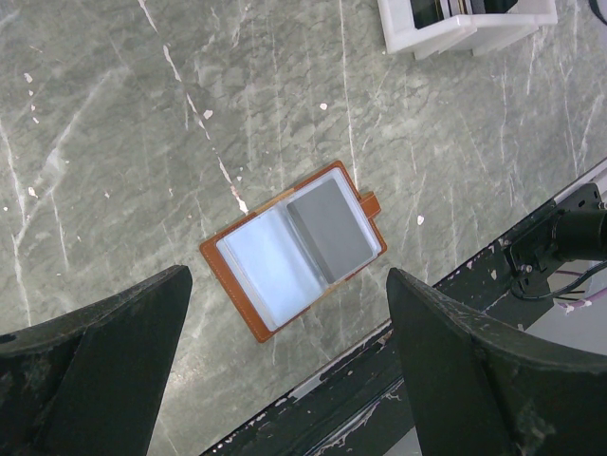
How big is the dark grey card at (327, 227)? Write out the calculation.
True span: about 8.5 cm
Edges: (309, 192), (351, 271)
Span in pixels = sqrt((351 - 309)^2 + (271 - 192)^2) = 89 px
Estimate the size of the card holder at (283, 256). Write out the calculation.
True span: about 16.7 cm
Edges: (229, 295), (375, 199)
Span in pixels = sqrt((375 - 229)^2 + (295 - 199)^2) = 175 px
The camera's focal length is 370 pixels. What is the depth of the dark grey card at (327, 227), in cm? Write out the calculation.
Distance from the camera = focal length * true span / span in pixels = 370 * 8.5 / 89 = 35.3 cm
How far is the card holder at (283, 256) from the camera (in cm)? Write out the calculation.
Distance from the camera = focal length * true span / span in pixels = 370 * 16.7 / 175 = 35.3 cm
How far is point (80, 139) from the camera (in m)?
0.28
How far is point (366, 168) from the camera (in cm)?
37.9
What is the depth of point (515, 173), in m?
0.47
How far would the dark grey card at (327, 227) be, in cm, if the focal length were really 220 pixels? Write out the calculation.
Distance from the camera = focal length * true span / span in pixels = 220 * 8.5 / 89 = 21.0 cm
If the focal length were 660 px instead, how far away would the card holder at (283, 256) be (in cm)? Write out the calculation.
Distance from the camera = focal length * true span / span in pixels = 660 * 16.7 / 175 = 63.0 cm
